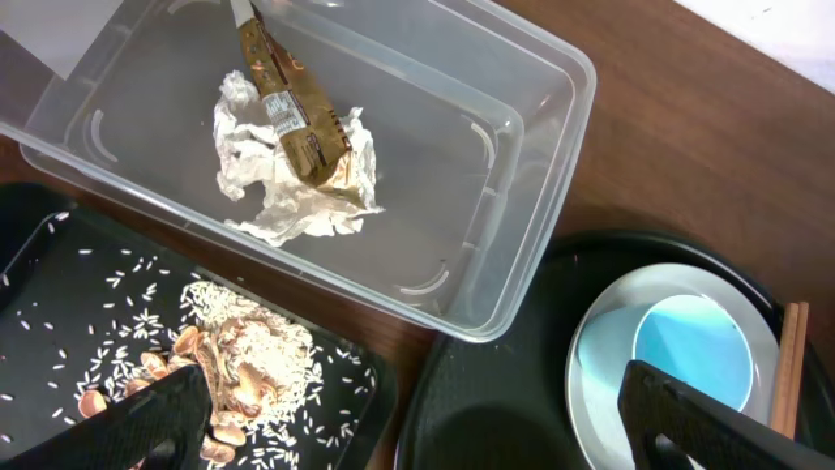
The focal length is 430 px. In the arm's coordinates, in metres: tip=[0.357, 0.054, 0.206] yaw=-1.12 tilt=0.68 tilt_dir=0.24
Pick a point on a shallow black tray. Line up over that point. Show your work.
Shallow black tray: pixel (488, 422)
Where the gripper would land: (366, 344)
Error right in the picture ≈ 0.091 m
Error up in the picture ≈ -0.055 m
Picture right, in the arm's axes = (cos(yaw), sin(yaw)) = (cos(-1.12), sin(-1.12)) = (0.436, -0.900)
Picture up, in the arm's axes = (-sin(yaw), cos(yaw)) = (0.900, 0.436)
Move = error right × picture right + error up × picture up = 0.091 × (0.436, -0.900) + (-0.055) × (0.900, 0.436) = (-0.010, -0.106) m
Goal = tip + move = (0.357, 0.054) + (-0.010, -0.106) = (0.347, -0.052) m
Distance to move = √((-0.010)² + (-0.106)²) = 0.106 m
Lined up before the move (within 0.02 m)? 0.106 ≥ 0.02, so no
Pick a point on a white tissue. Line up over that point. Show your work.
White tissue: pixel (303, 210)
Where the gripper would land: (366, 344)
Error right in the picture ≈ -0.044 m
Error up in the picture ≈ 0.082 m
Picture right, in the arm's axes = (cos(yaw), sin(yaw)) = (cos(-1.12), sin(-1.12)) = (0.436, -0.900)
Picture up, in the arm's axes = (-sin(yaw), cos(yaw)) = (0.900, 0.436)
Move = error right × picture right + error up × picture up = -0.044 × (0.436, -0.900) + 0.082 × (0.900, 0.436) = (0.055, 0.075) m
Goal = tip + move = (0.357, 0.054) + (0.055, 0.075) = (0.412, 0.129) m
Distance to move = √(0.055² + 0.075²) = 0.093 m
Lined up before the move (within 0.02 m)? 0.093 ≥ 0.02, so no
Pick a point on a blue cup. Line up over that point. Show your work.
Blue cup: pixel (680, 333)
Where the gripper would land: (366, 344)
Error right in the picture ≈ 0.206 m
Error up in the picture ≈ 0.010 m
Picture right, in the arm's axes = (cos(yaw), sin(yaw)) = (cos(-1.12), sin(-1.12)) = (0.436, -0.900)
Picture up, in the arm's axes = (-sin(yaw), cos(yaw)) = (0.900, 0.436)
Move = error right × picture right + error up × picture up = 0.206 × (0.436, -0.900) + 0.010 × (0.900, 0.436) = (0.099, -0.181) m
Goal = tip + move = (0.357, 0.054) + (0.099, -0.181) = (0.456, -0.127) m
Distance to move = √(0.099² + (-0.181)²) = 0.206 m
Lined up before the move (within 0.02 m)? 0.206 ≥ 0.02, so no
